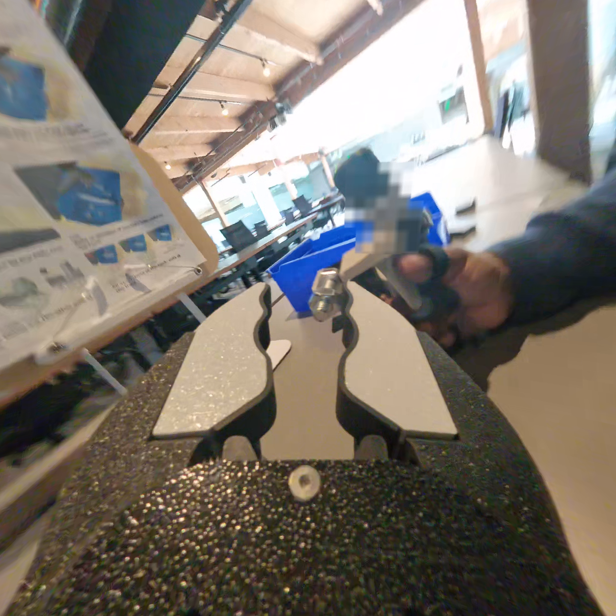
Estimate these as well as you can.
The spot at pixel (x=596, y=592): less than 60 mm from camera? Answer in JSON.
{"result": false}
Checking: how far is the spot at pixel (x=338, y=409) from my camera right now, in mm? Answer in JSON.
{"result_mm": 76}
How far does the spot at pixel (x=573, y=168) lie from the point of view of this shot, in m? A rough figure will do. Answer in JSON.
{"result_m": 1.27}
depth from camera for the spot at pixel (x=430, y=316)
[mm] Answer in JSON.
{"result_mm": 220}
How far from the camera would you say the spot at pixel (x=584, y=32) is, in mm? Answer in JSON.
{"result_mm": 1064}
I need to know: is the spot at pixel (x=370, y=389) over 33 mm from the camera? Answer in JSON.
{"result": true}
